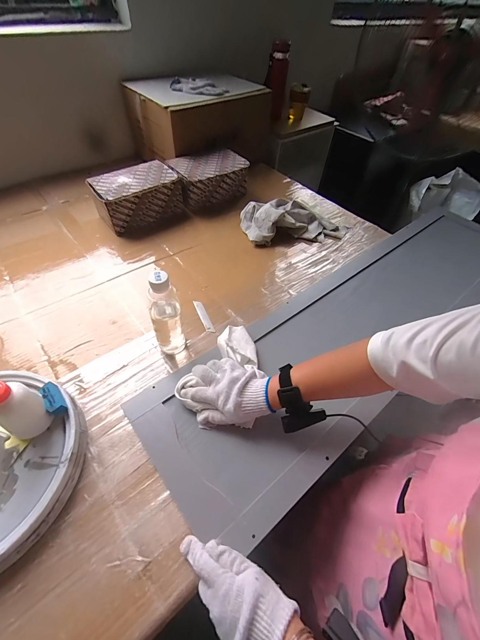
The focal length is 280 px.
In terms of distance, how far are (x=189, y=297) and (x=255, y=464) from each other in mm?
406

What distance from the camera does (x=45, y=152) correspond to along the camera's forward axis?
1.14 meters

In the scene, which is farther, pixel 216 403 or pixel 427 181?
pixel 427 181

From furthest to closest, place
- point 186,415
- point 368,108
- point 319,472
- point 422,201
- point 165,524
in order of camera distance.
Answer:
point 422,201
point 368,108
point 186,415
point 319,472
point 165,524

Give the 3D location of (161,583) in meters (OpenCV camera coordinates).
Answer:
(-0.102, 0.344, 0.372)

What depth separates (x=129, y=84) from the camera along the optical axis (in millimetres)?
1029

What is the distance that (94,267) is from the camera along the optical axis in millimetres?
733

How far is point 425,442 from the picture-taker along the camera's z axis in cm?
58.8

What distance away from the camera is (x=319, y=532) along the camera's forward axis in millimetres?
545

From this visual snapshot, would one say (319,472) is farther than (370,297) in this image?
No

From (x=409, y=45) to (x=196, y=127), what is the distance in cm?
140.6

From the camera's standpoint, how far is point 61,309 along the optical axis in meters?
0.66

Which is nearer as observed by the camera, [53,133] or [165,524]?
[165,524]

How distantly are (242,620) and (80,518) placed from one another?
25.5cm

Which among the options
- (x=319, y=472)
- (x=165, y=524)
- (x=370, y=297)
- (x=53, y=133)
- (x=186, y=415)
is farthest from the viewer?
(x=53, y=133)

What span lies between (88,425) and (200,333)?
270 mm

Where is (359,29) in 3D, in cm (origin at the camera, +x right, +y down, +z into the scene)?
(57.1, -139.4, 136.3)

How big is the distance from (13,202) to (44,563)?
1.01 m

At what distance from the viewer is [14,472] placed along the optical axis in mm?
425

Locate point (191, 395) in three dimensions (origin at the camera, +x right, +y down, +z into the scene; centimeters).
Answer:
(-8.3, 13.1, 49.2)

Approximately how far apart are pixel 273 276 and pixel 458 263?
1.847 ft

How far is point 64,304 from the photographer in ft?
2.19

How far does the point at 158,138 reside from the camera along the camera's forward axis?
1.01 meters
